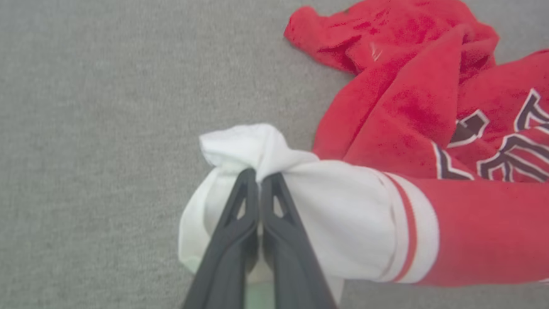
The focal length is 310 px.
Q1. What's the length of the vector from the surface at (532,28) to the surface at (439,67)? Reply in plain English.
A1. The distance from the surface at (532,28) to the surface at (439,67) is 0.196 m.

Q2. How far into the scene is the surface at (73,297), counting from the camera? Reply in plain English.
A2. The camera's distance to the surface at (73,297) comes out to 0.169 m.

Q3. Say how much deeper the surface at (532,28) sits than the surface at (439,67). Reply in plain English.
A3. The depth of the surface at (532,28) minus the depth of the surface at (439,67) comes out to 0.103 m.

